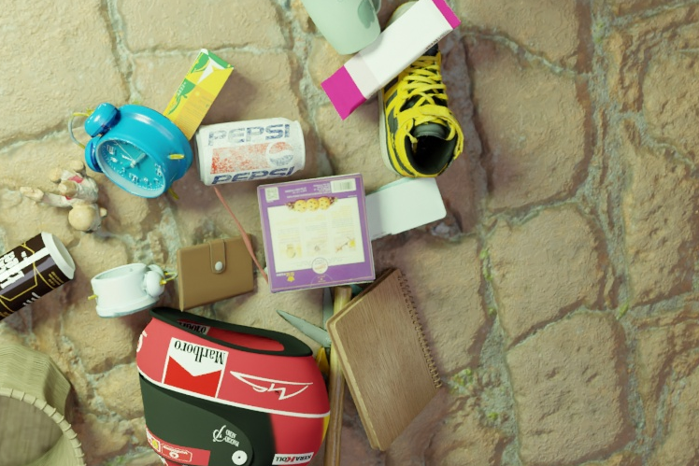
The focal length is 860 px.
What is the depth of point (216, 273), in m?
1.155
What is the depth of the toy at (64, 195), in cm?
110.1
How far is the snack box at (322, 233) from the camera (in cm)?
115.5
